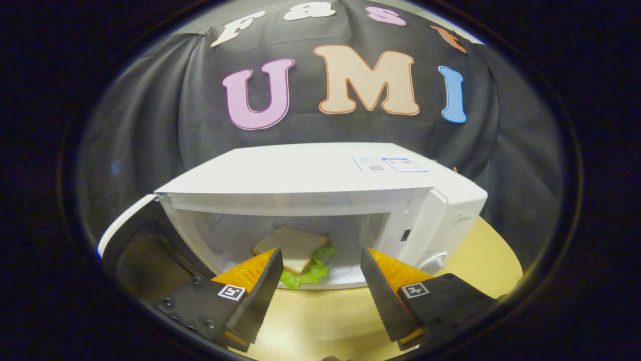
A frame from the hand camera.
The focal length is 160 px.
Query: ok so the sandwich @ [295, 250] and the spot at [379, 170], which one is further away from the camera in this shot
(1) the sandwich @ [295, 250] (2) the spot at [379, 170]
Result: 1
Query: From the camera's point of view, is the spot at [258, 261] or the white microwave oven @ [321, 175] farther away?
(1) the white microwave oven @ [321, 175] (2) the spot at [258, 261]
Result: 1
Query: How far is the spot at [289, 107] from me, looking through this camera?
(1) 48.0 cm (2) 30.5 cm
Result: 1
